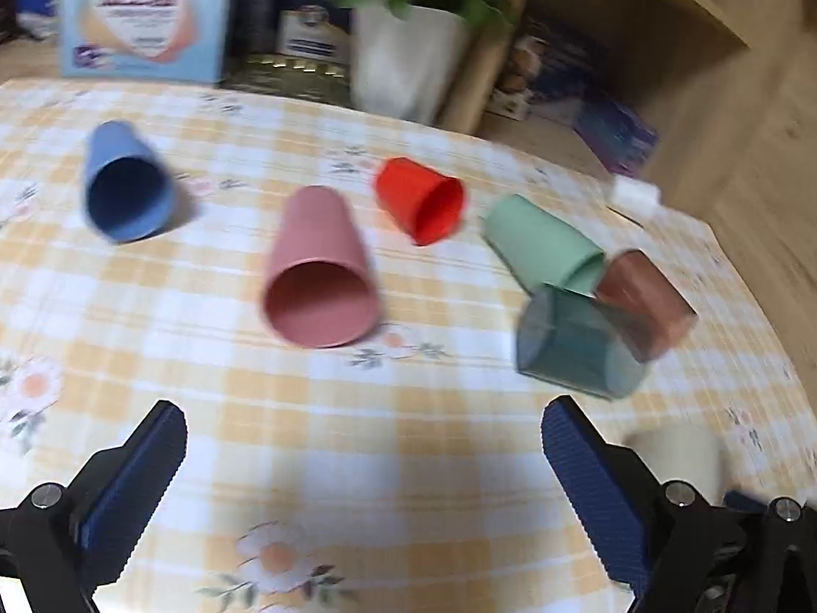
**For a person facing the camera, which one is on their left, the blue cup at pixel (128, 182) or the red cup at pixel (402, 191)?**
the red cup

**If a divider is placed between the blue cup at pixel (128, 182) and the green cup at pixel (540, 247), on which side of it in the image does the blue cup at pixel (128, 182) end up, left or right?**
left

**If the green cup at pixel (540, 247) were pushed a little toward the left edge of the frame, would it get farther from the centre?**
no

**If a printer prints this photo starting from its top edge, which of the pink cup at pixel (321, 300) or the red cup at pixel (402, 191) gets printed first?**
the red cup

